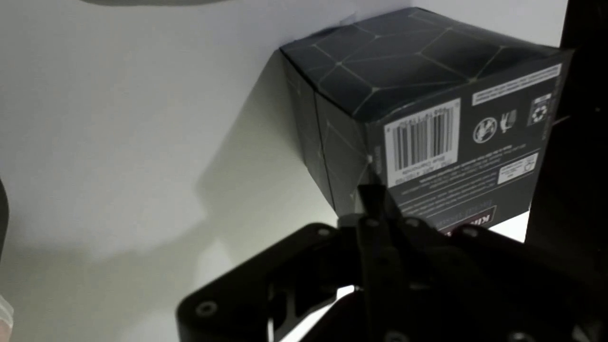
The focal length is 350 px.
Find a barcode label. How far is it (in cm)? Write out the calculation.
Position in the image: (421, 136)
Endpoints: (386, 156), (459, 129)
Apparent span = sqrt((459 - 386)^2 + (156 - 129)^2) = 78 px
Physical span ≈ 4.1 cm
Distance from the camera = focal length * physical span / apparent span = 350 * 4.1 / 78 = 18.4 cm
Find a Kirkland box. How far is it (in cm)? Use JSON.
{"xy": [425, 93], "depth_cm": 16.5}
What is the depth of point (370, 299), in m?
0.08
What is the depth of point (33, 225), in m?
0.26
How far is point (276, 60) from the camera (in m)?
0.25
